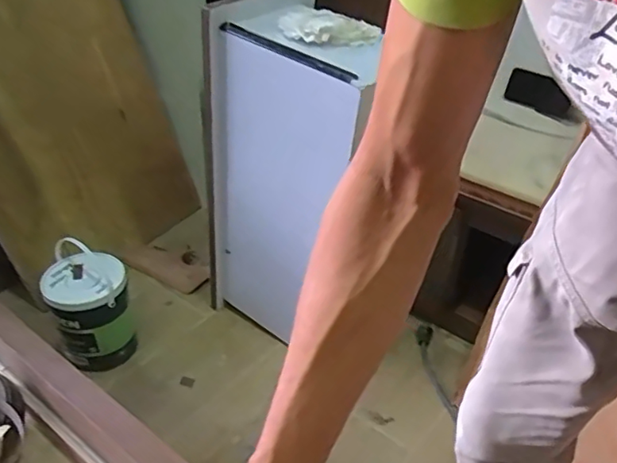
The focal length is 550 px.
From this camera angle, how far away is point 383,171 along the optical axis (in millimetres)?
359

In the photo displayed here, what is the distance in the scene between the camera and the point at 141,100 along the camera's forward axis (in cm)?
153.3

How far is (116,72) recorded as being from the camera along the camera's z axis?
143.4 cm

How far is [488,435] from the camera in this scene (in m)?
0.607

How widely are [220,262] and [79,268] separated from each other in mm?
305

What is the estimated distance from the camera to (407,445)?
3.676 feet

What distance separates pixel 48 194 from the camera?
1278 millimetres

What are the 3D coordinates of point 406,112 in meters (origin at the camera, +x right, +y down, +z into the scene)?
(0.055, -0.066, 0.320)

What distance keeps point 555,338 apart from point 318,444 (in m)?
0.289

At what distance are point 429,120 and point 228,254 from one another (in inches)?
39.99

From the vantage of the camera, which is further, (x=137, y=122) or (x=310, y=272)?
(x=137, y=122)

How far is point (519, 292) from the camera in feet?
1.839

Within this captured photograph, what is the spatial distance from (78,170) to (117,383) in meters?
0.522

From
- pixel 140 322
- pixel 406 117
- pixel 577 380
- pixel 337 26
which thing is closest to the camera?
pixel 406 117

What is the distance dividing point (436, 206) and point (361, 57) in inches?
27.07

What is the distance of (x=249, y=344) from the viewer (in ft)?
4.337

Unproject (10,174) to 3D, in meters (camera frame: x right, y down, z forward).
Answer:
(-0.600, -0.112, 1.132)

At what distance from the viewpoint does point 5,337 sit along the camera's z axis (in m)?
0.935

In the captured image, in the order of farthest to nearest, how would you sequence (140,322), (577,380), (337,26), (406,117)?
(140,322) > (337,26) > (577,380) > (406,117)

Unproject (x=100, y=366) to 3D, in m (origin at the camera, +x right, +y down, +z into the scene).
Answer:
(-0.467, 0.305, 1.224)

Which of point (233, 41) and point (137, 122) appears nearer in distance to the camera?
point (233, 41)

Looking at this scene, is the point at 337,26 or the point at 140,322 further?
the point at 140,322

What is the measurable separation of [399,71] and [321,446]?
25.1cm
